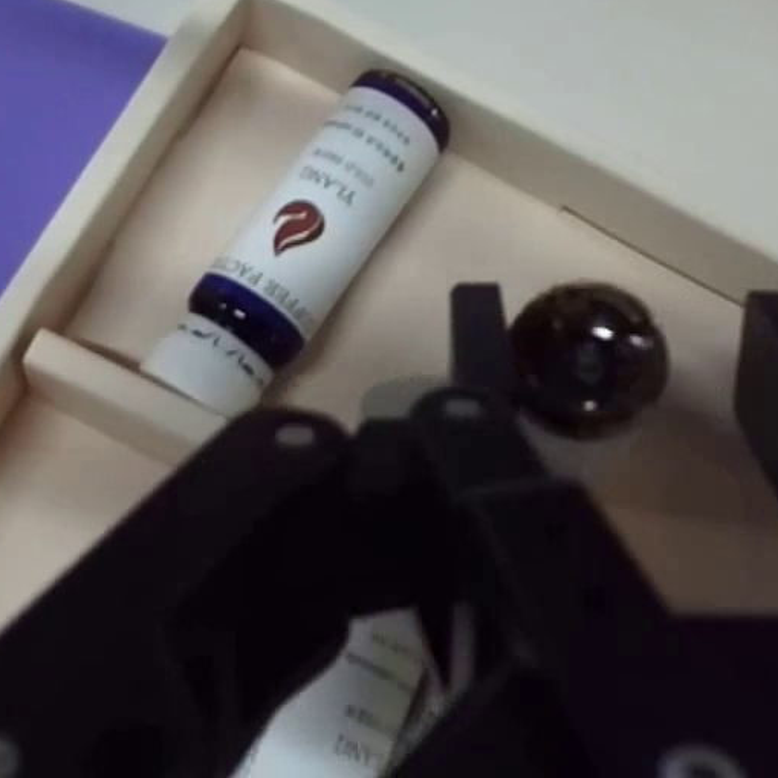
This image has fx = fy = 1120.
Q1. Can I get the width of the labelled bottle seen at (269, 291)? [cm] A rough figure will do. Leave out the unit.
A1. 2

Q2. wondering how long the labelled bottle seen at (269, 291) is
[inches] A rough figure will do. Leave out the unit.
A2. 3

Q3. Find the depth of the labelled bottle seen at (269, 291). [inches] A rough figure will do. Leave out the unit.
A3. 8

